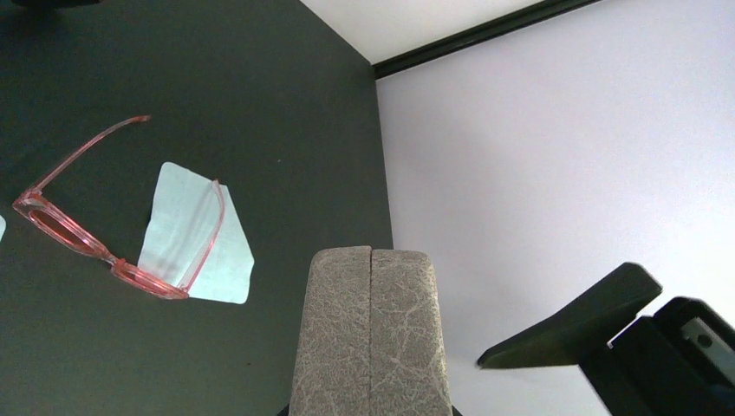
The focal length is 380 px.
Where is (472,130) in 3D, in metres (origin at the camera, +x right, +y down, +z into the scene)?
(0.229, -0.181, 0.845)

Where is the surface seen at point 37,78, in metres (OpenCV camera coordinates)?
(-0.273, -0.109, 0.306)

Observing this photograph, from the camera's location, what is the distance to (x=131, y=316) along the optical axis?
339mm

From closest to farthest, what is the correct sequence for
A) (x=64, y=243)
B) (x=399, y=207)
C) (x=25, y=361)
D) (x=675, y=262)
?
(x=25, y=361), (x=64, y=243), (x=675, y=262), (x=399, y=207)

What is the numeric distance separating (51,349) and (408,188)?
723 mm

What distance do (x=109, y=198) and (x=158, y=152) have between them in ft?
0.23

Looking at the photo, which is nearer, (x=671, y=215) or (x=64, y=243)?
(x=64, y=243)

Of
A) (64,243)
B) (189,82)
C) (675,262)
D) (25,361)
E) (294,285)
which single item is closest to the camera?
(25,361)

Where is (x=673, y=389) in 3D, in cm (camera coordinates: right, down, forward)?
(14.3, 8.4, 17.6)

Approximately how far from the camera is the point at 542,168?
0.77 meters

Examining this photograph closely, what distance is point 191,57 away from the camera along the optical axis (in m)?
0.45

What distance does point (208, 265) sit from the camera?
16.48 inches

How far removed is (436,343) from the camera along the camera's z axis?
0.276 feet

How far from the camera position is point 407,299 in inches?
3.58

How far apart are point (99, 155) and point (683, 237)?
85.3cm

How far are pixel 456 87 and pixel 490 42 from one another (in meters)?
0.12

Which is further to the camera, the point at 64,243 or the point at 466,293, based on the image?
the point at 466,293

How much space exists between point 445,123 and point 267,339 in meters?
0.62

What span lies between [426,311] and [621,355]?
0.17 m

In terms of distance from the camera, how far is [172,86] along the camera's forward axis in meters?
0.41

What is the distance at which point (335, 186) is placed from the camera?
2.235 feet

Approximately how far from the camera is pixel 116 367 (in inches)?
12.65

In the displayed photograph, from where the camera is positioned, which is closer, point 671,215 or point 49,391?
point 49,391
